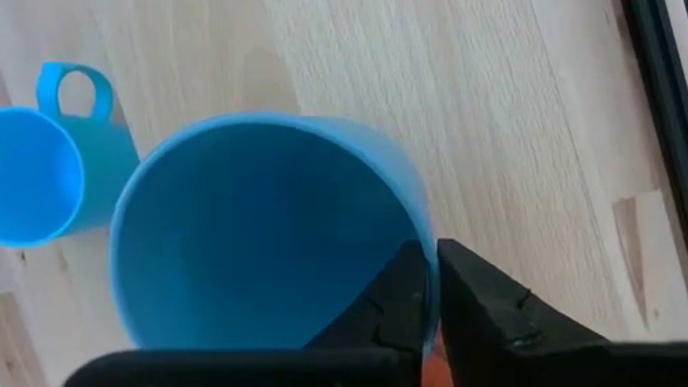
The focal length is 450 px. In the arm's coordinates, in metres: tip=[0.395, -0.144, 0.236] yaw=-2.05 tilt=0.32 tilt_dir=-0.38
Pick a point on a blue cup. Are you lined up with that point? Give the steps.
Blue cup: pixel (44, 163)
Where the gripper would land: (413, 210)
Error right in the image ~ -0.272 m
Error up in the image ~ 0.021 m
Image right, in the arm's axes = (cos(yaw), sin(yaw)) = (cos(-2.05), sin(-2.05)) = (-0.461, -0.887)
Image up, in the arm's axes = (-sin(yaw), cos(yaw)) = (0.887, -0.461)
Move = error right * image right + error up * image up = -0.272 * (-0.461, -0.887) + 0.021 * (0.887, -0.461) = (0.144, 0.232) m
Target = tip + move = (0.395, -0.144) + (0.144, 0.232) = (0.539, 0.088) m
Length of the move = sqrt(0.144**2 + 0.232**2) = 0.273 m
Lined up (within 0.02 m)? 0.273 >= 0.02, so no
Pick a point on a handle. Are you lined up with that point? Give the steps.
Handle: pixel (56, 69)
Where the gripper would land: (413, 210)
Error right in the image ~ -0.224 m
Error up in the image ~ 0.081 m
Image right, in the arm's axes = (cos(yaw), sin(yaw)) = (cos(-2.05), sin(-2.05)) = (-0.461, -0.887)
Image up, in the arm's axes = (-sin(yaw), cos(yaw)) = (0.887, -0.461)
Move = error right * image right + error up * image up = -0.224 * (-0.461, -0.887) + 0.081 * (0.887, -0.461) = (0.175, 0.161) m
Target = tip + move = (0.395, -0.144) + (0.175, 0.161) = (0.570, 0.017) m
Length of the move = sqrt(0.175**2 + 0.161**2) = 0.238 m
Lined up (within 0.02 m)? 0.238 >= 0.02, so no
